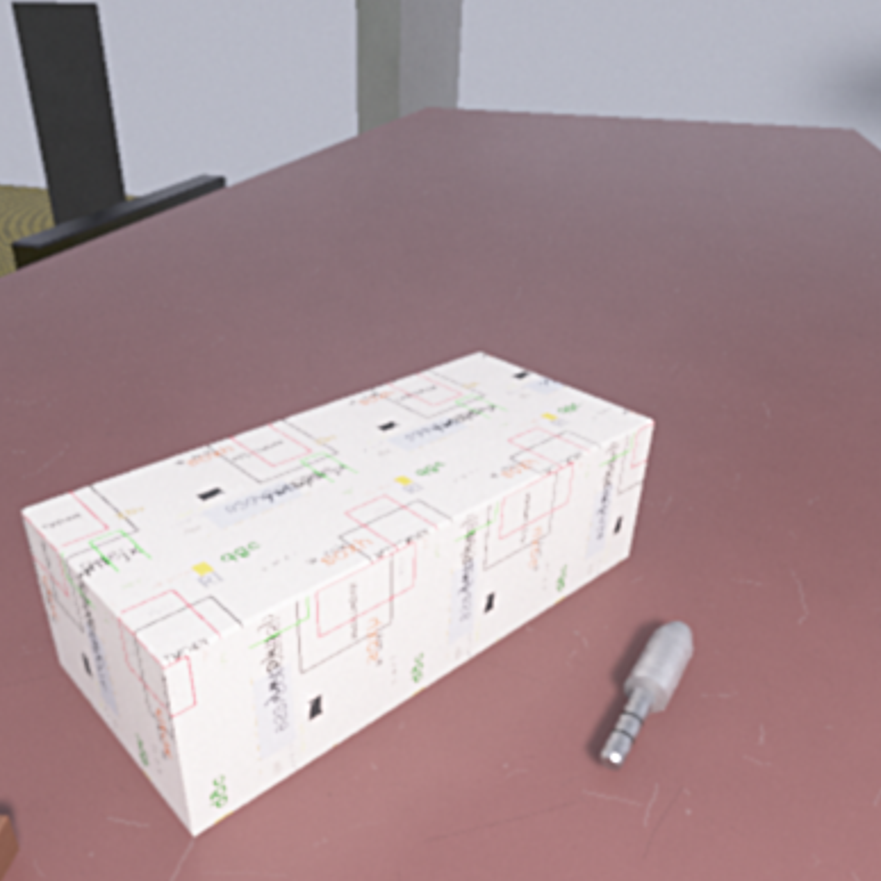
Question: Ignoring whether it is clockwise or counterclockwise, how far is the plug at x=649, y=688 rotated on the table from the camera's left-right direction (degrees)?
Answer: 60°

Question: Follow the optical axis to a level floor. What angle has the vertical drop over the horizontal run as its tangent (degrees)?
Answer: 27°

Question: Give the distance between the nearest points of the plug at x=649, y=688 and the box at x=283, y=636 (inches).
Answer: 1.4 inches

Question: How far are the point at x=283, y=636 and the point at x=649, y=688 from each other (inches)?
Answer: 4.3 inches

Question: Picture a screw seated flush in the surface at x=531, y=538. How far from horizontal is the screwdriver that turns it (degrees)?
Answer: 0°

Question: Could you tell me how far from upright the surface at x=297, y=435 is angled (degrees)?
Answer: 90°

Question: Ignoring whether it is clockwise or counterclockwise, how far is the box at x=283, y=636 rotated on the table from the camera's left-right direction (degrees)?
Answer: 44°

